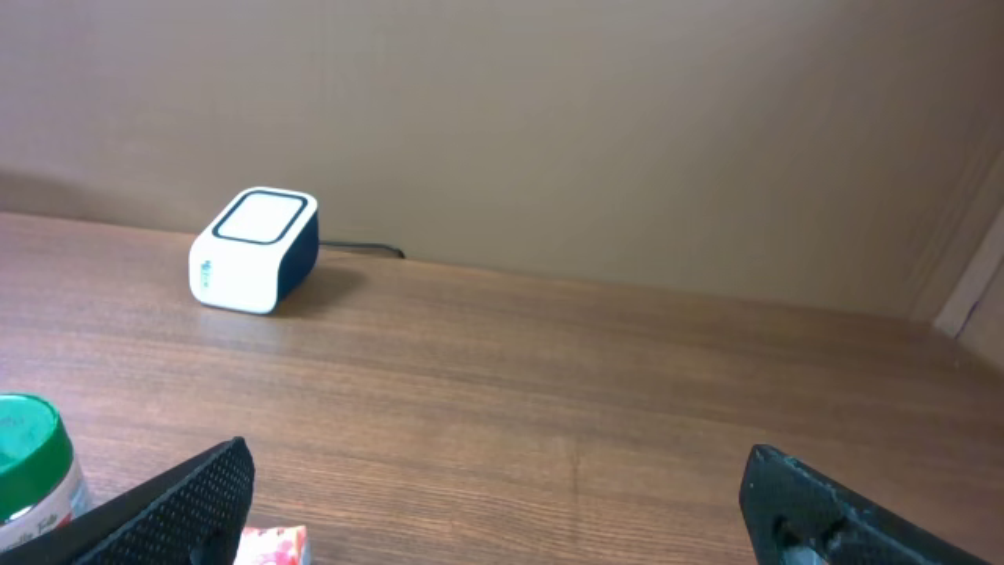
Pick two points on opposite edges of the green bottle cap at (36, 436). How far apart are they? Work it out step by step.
Actual size ≈ 4.8 cm
Edges: (36, 397), (36, 503)
Size in the image = 503 - 397 = 106 px
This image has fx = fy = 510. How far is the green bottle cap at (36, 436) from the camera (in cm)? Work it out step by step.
Distance from the camera = focal length × actual size / size in the image = 510 × 4.8 / 106 = 23.1 cm
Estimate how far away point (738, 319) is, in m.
0.59
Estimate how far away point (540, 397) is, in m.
0.42
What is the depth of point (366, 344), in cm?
46.0
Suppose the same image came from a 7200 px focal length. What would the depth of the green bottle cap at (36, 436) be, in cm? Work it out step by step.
Distance from the camera = focal length × actual size / size in the image = 7200 × 4.8 / 106 = 326.0 cm
